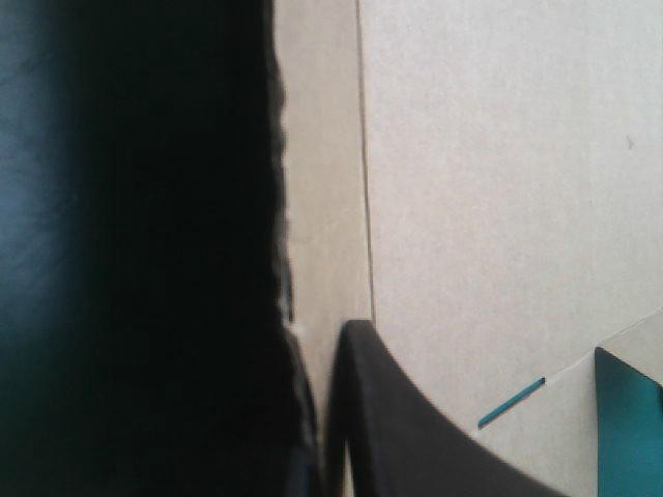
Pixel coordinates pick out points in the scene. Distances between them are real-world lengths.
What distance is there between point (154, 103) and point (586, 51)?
0.23 m

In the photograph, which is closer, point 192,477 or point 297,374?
point 192,477

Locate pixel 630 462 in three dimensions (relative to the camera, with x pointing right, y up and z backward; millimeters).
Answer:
(161, -128, -275)

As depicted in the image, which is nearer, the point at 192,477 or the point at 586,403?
the point at 192,477

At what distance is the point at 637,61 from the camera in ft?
1.02

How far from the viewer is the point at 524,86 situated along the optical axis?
0.734ft

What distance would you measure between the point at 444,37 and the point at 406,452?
15.6cm

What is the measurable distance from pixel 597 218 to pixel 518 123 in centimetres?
9.4

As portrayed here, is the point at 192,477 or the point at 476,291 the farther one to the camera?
the point at 476,291

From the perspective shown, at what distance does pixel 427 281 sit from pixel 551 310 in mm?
98

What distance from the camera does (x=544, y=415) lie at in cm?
24.4

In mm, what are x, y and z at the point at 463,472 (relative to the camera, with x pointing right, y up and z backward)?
(16, -30, -62)

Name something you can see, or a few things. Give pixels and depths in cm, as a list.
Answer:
- board [497, 207]: 21.2 cm

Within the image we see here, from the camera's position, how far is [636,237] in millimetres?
317

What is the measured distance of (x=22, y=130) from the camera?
9.8cm

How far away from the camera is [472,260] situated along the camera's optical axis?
202 mm

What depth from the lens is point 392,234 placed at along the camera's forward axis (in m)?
0.17

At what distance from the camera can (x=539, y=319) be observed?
23.8cm
